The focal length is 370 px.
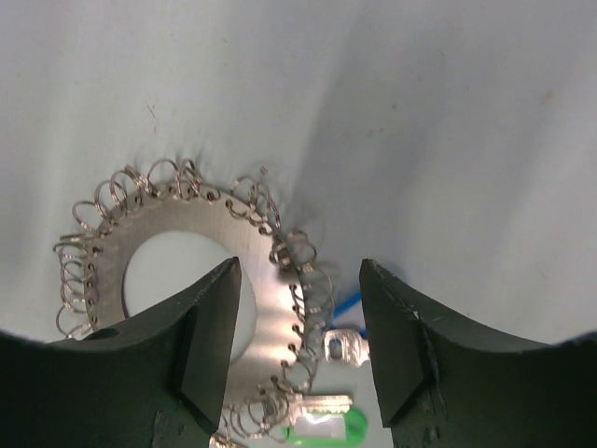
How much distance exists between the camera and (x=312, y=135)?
18.5 cm

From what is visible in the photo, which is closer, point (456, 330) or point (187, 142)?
point (456, 330)

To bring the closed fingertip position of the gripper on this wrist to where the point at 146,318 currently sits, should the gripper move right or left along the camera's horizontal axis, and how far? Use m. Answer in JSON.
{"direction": "left", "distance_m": 0.036}

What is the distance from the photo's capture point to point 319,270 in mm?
195

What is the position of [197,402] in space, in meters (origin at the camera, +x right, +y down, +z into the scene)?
(-0.026, 0.044, 0.091)

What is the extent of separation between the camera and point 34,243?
230 mm

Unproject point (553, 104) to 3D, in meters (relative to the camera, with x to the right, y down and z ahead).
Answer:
(0.113, -0.055, 0.162)

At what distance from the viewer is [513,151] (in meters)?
0.168

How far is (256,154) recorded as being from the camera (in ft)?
0.631

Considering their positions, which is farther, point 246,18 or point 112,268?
point 112,268

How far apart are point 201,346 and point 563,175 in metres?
0.171

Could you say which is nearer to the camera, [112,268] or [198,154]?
[198,154]

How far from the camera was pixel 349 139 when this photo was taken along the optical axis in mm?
182

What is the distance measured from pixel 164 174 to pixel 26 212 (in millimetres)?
101

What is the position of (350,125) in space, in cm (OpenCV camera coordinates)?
(2.4, -5.0, 18.1)

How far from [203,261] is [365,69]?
0.437 feet

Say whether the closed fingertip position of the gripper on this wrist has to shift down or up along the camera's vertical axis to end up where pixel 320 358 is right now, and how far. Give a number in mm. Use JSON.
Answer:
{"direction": "down", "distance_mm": 57}

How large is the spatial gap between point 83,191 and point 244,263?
0.356ft

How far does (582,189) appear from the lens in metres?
0.165

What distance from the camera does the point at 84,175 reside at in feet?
0.705

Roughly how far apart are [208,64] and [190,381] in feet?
0.531

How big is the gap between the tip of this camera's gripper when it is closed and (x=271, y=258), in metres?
0.052

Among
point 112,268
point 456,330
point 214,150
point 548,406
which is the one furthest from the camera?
point 112,268

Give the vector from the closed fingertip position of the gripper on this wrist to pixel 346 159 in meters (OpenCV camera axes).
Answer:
(0.023, -0.051, 0.034)

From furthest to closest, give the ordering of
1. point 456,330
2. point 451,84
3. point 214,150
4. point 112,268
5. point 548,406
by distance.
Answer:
point 112,268 → point 214,150 → point 451,84 → point 456,330 → point 548,406

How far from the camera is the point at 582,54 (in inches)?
6.18

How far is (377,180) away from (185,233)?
0.110 meters
